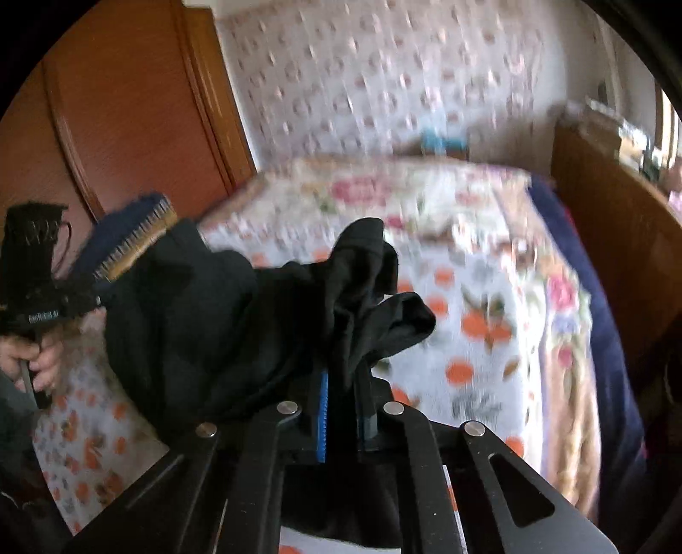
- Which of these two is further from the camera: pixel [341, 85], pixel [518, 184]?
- pixel [341, 85]
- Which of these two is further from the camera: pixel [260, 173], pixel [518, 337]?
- pixel [260, 173]
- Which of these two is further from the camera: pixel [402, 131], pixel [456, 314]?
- pixel [402, 131]
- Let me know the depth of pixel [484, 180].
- roughly 94.0 cm
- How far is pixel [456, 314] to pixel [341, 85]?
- roughly 195.0 cm
